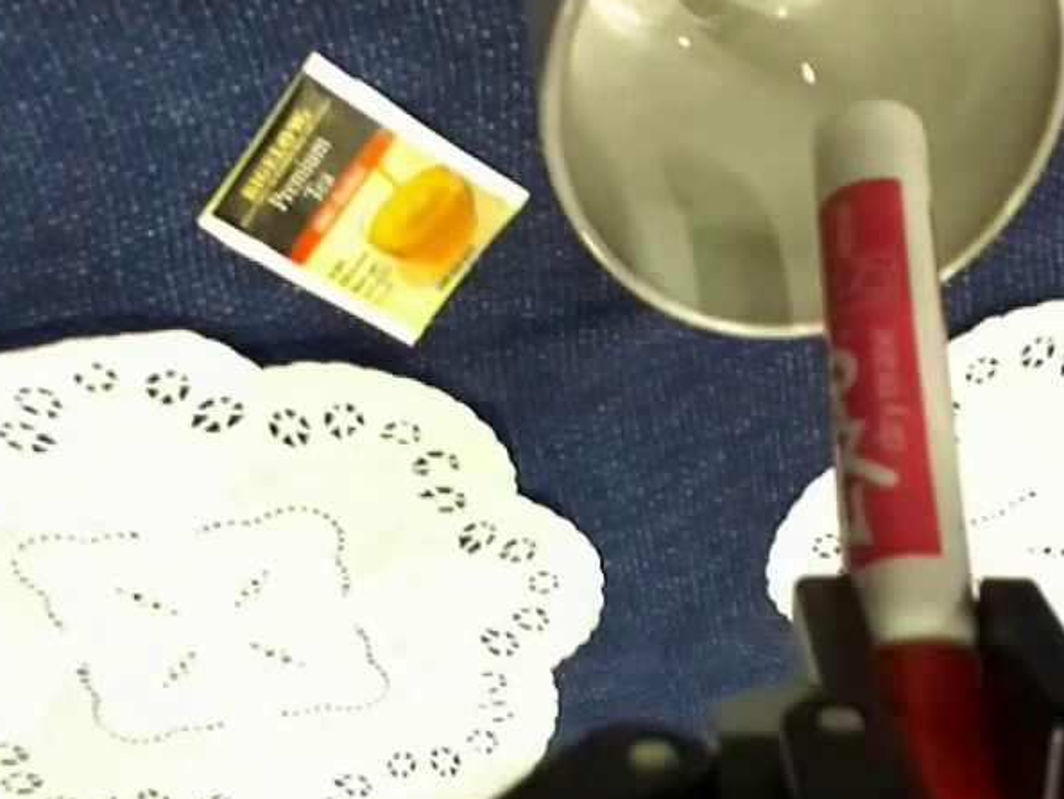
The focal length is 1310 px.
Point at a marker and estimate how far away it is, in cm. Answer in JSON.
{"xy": [889, 373], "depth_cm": 18.2}
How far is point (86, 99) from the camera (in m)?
0.31
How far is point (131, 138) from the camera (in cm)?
31.6
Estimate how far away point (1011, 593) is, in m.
0.16
